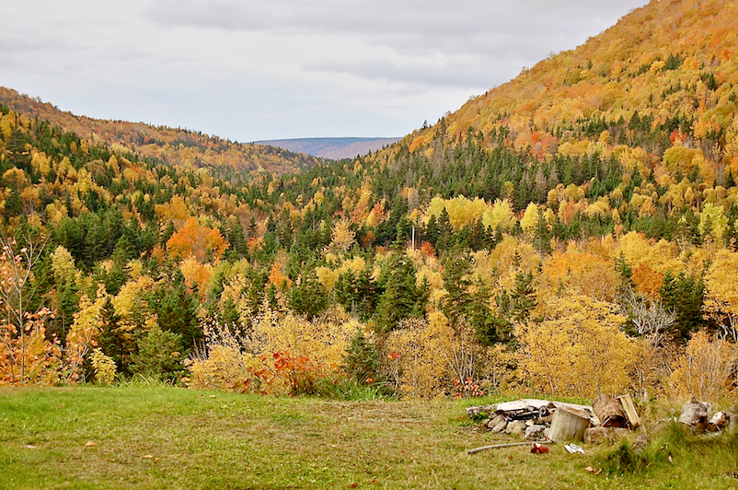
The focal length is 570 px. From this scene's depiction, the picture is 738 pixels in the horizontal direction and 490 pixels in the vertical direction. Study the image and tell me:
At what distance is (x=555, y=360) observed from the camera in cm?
4356

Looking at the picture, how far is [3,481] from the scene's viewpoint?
8806 mm

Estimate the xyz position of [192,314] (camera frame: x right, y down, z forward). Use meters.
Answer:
(-18.56, 7.34, 60.41)

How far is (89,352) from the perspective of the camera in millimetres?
55164

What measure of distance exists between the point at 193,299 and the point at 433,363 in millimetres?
28782

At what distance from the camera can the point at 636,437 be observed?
1132cm

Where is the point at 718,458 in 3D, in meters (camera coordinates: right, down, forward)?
(6.23, 3.80, 10.18)

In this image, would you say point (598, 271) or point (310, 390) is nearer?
point (310, 390)

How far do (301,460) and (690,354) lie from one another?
4412cm

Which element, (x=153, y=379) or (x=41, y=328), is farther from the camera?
(x=41, y=328)

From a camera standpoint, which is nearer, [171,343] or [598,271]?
[171,343]

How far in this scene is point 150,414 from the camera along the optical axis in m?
14.0

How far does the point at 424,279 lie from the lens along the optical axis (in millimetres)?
66646

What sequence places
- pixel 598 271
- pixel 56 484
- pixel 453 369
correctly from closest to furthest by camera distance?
pixel 56 484, pixel 453 369, pixel 598 271

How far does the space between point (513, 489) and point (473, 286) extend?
58174mm

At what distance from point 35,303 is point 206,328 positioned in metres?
24.9

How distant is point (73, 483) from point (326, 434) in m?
5.47

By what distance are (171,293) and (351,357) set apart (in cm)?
3351

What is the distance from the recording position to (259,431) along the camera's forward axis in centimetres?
1305

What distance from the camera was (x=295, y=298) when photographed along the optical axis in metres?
66.0

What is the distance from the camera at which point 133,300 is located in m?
61.3

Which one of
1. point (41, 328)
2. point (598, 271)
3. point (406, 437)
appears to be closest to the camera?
point (406, 437)

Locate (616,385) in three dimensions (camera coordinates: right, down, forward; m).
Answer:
(18.11, 10.27, 41.73)
